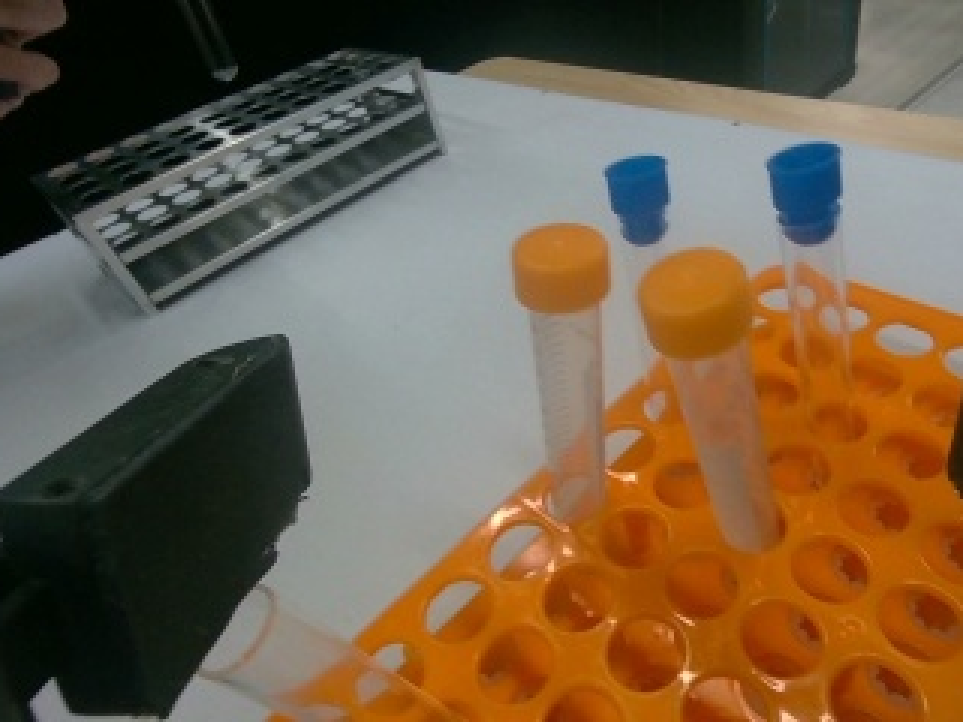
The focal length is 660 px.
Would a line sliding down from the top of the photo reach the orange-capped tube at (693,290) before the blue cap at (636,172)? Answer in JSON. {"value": "no"}
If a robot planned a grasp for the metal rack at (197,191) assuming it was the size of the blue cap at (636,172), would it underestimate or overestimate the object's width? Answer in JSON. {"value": "underestimate"}
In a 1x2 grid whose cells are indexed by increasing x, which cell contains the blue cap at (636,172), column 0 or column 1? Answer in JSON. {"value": "column 1"}
